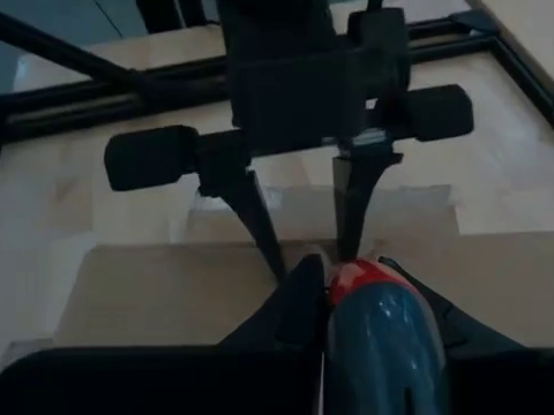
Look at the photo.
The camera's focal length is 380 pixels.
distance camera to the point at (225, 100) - 549mm.
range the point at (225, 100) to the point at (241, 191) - 367mm.
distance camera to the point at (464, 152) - 467mm.
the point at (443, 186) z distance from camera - 443mm.
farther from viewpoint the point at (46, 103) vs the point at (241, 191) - The point at (46, 103).
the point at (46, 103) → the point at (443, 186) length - 541mm.
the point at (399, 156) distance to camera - 217mm.
